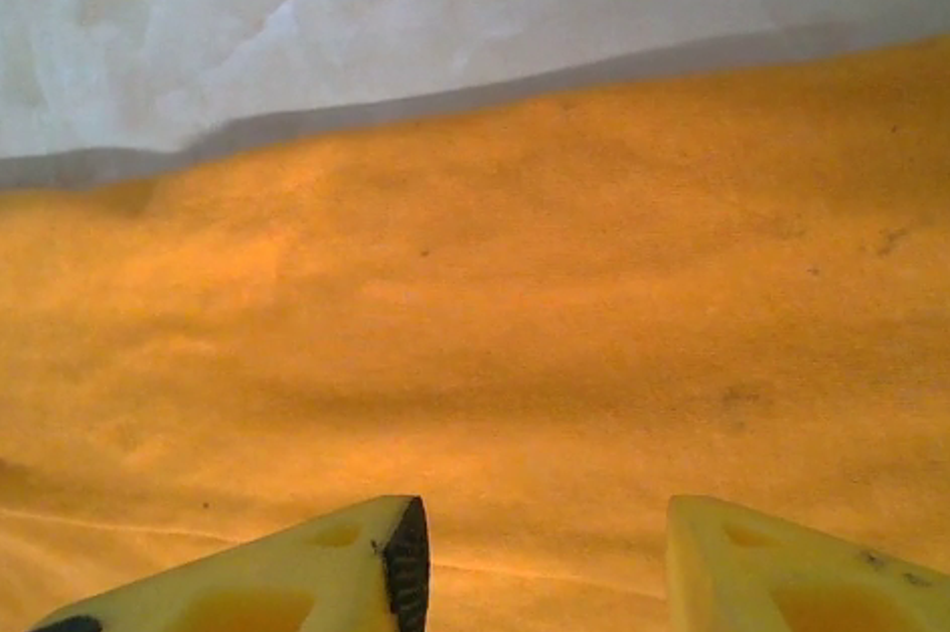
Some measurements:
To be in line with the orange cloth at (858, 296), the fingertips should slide 0.054 m to the right.
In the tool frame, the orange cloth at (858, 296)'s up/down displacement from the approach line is 0.004 m up.
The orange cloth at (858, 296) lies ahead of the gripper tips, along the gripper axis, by 0.049 m.
